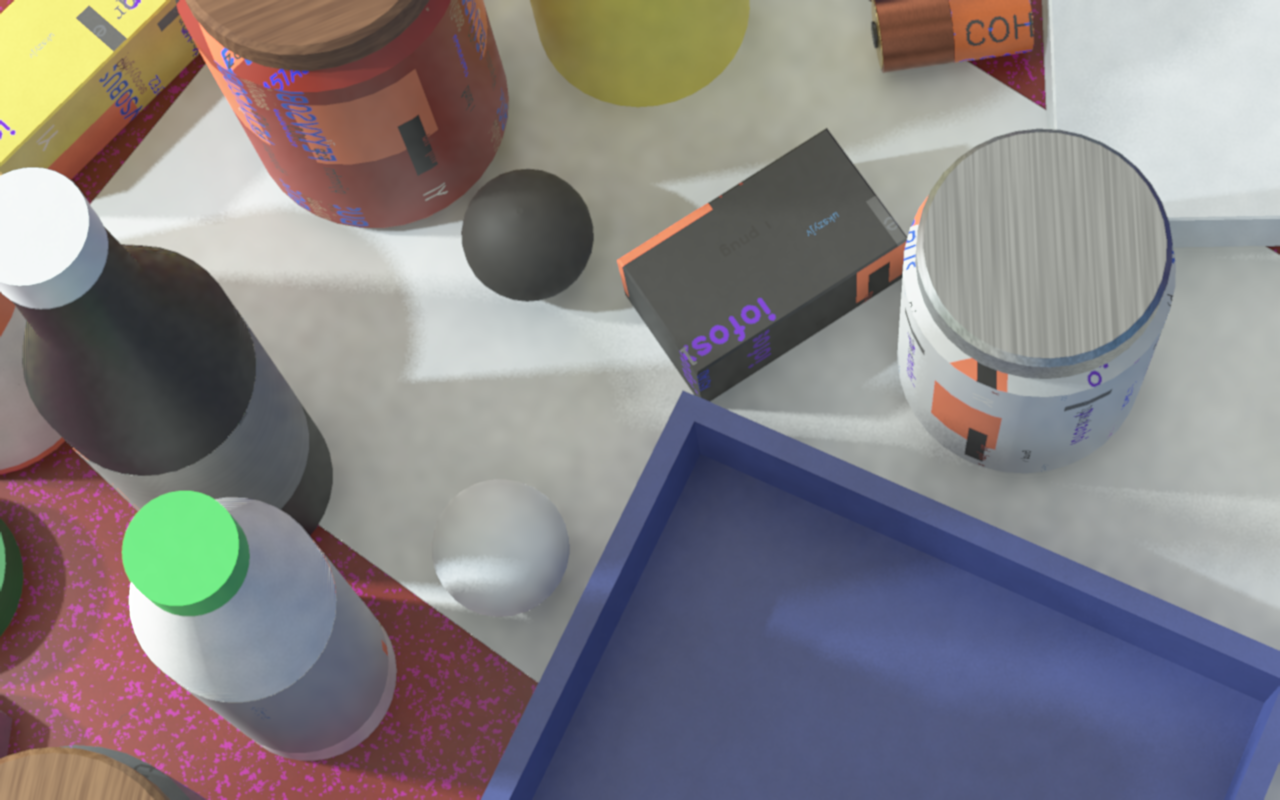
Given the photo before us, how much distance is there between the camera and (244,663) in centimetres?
68.1

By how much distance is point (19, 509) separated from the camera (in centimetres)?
83.4

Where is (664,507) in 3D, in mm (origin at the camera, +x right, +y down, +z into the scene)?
(8, 34, 797)

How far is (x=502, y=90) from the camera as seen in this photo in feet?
2.76

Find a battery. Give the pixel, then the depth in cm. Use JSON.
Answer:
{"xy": [948, 31], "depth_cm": 83.3}

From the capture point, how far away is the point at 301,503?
79.8 cm

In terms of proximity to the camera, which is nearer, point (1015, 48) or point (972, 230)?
point (972, 230)

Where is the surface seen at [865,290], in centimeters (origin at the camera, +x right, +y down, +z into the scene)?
(7.2, -3.5, 82.1)

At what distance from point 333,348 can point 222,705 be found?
16.4cm

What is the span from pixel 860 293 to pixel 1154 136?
10.6 centimetres

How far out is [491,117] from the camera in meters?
0.83

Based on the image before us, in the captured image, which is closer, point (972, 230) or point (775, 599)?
point (972, 230)

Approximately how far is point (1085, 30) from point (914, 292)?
14.2 cm

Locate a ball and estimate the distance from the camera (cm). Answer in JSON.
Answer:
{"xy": [527, 235], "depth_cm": 80.4}

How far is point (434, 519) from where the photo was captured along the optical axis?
0.82 meters

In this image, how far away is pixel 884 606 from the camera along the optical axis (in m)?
0.80

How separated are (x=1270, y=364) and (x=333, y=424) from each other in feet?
0.99

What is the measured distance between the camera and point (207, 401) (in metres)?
0.69

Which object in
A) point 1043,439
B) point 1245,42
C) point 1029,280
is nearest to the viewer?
point 1029,280
